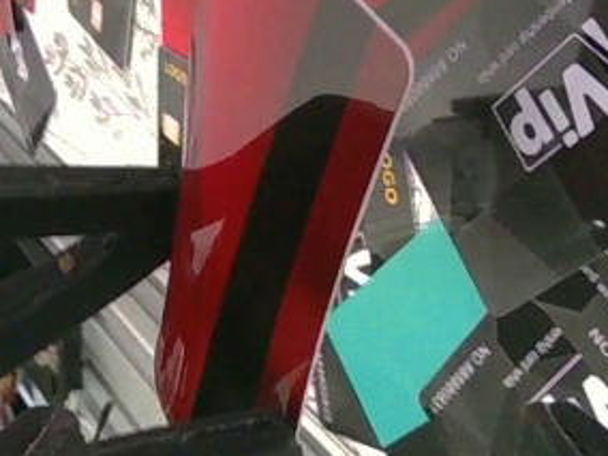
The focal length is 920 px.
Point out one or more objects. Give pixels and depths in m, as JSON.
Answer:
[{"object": "teal card", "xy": [435, 332], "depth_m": 0.213}, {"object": "held red card", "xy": [270, 178], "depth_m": 0.117}]

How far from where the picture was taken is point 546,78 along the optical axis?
169 mm

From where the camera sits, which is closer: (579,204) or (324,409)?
(579,204)

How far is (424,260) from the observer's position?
0.210 meters

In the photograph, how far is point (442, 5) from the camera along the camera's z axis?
0.188m

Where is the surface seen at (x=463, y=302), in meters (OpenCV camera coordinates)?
(0.034, 0.016, 0.202)

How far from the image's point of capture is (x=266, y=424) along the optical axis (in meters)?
0.126

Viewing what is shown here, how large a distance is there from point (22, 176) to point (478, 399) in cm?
11.0

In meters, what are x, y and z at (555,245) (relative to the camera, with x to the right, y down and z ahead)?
(0.048, 0.003, 0.176)

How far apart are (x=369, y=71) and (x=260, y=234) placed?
0.033 m

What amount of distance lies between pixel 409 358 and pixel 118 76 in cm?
16.6

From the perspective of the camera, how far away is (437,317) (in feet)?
0.691

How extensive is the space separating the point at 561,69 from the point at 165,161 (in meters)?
0.174

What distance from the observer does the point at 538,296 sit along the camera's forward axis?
18.3 centimetres

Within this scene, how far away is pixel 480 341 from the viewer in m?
0.201

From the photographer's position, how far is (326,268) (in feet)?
0.365
